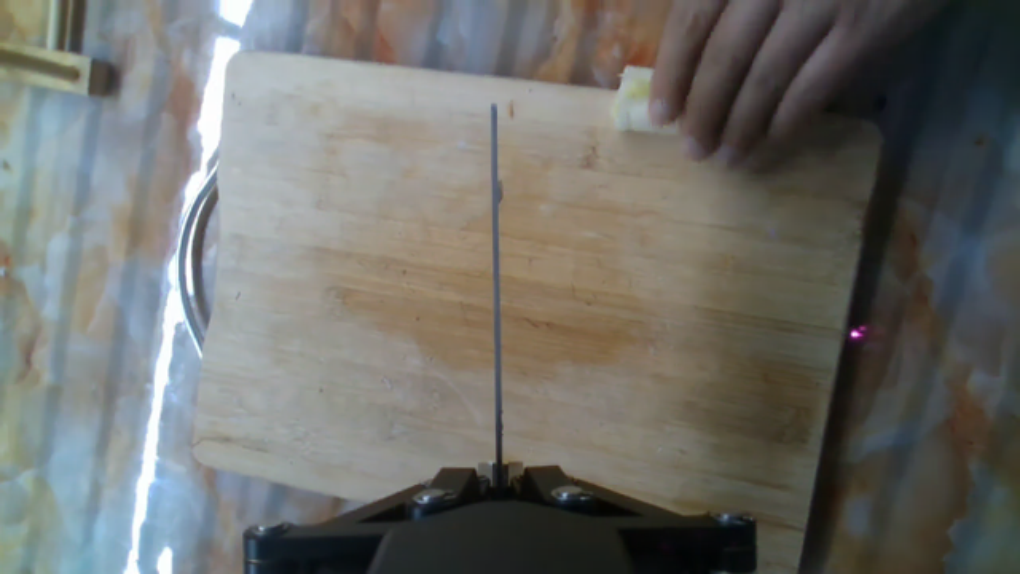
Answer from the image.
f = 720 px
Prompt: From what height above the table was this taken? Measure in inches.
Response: Roughly 14.9 in

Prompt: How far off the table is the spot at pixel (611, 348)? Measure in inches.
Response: Roughly 0.6 in

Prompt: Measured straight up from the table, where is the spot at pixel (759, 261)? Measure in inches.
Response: Roughly 0.7 in

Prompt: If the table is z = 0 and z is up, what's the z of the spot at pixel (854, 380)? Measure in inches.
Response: Roughly 0.0 in

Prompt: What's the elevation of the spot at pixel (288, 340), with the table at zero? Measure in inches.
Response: Roughly 0.6 in

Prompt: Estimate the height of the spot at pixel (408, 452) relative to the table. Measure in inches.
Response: Roughly 0.6 in

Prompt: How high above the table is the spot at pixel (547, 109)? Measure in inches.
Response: Roughly 0.7 in

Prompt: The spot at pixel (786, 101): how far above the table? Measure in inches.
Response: Roughly 2.7 in

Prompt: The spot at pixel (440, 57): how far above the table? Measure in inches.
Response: Roughly 0.0 in

